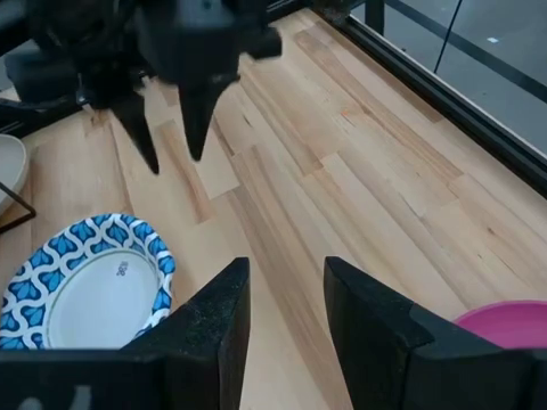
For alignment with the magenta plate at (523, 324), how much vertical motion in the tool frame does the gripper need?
That's 129 mm down, gripper frame.

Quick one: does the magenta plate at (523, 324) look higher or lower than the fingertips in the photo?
The magenta plate at (523, 324) is lower in the photo.

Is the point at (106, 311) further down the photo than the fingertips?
Yes.

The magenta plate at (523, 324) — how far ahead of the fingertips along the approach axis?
138 mm along the approach axis.

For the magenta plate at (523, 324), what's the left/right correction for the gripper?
Roughly 196 mm to the right.

